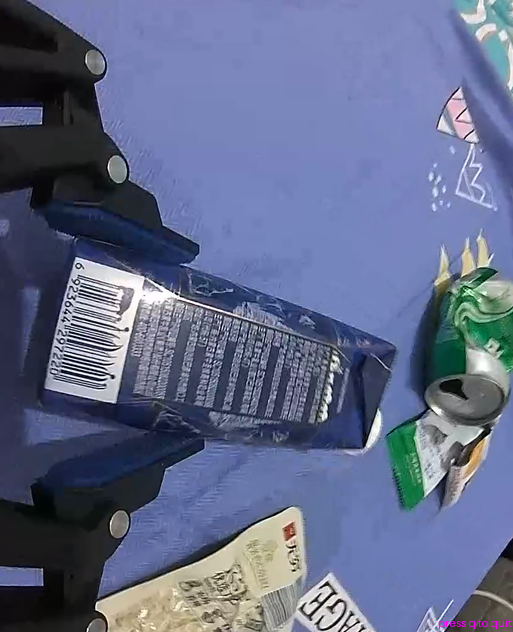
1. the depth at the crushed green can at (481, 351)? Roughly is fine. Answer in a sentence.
The distance between the lens and the crushed green can at (481, 351) is 8 inches.
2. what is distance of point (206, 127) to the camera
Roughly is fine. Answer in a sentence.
From where the picture was taken, point (206, 127) is about 6 inches away.
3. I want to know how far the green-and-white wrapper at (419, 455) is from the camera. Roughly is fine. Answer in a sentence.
From the lens, the green-and-white wrapper at (419, 455) is about 9 inches away.
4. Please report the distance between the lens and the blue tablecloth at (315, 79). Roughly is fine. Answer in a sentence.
The range from the camera to the blue tablecloth at (315, 79) is 7 inches.
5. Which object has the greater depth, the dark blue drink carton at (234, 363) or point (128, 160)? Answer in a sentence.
Between the dark blue drink carton at (234, 363) and point (128, 160), the one lying at greater depth is point (128, 160).
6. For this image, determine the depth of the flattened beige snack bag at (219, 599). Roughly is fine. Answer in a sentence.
The camera sees the flattened beige snack bag at (219, 599) at a depth of 5 inches.
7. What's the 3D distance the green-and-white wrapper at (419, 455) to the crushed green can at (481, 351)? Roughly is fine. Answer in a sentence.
A straight line from the green-and-white wrapper at (419, 455) to the crushed green can at (481, 351) would be 3 inches long.
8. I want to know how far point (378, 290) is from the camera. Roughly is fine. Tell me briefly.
Point (378, 290) lies at roughly 8 inches from the camera.
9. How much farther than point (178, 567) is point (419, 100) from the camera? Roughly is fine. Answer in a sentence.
Behind point (178, 567), at a greater camera distance, sits point (419, 100), by 4 inches.
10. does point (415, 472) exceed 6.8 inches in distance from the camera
Yes.
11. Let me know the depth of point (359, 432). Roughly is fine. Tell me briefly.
The distance from the camera to point (359, 432) is 5 inches.
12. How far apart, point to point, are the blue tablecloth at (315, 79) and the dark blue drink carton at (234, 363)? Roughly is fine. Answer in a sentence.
The distance from the blue tablecloth at (315, 79) to the dark blue drink carton at (234, 363) is 7 inches.
